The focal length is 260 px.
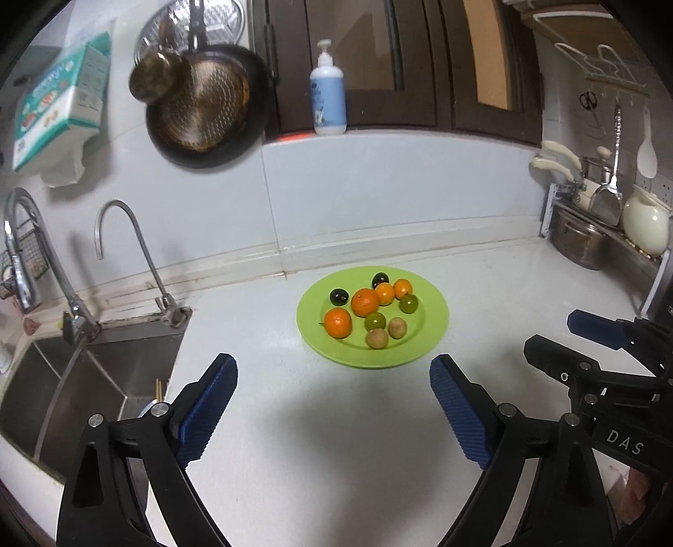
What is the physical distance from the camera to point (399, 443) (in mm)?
216

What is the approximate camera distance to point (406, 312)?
0.36m

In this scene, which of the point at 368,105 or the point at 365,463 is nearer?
the point at 365,463

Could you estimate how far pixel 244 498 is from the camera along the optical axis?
0.566 feet

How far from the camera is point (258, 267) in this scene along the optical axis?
485mm

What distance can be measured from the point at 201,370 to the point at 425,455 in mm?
298

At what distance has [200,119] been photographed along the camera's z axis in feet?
0.96

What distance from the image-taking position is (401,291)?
0.38m

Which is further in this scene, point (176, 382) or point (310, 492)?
point (176, 382)

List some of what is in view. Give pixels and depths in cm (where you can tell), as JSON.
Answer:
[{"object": "lime-green plate", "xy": [433, 320], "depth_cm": 33.6}, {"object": "steel sink", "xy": [63, 391]}, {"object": "pan", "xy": [202, 110], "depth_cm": 28.4}, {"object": "pump bottle", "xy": [328, 97], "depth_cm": 35.0}]

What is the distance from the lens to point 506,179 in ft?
1.55

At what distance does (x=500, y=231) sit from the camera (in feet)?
1.75

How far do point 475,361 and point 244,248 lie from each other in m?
0.43

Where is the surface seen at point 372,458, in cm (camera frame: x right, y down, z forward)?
(3.8, 16.7, 20.6)

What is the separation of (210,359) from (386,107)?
551 mm

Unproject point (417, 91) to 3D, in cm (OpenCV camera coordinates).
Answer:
(17.5, -40.3, 40.6)

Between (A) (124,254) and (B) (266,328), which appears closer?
(B) (266,328)

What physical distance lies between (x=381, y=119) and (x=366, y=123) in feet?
0.11
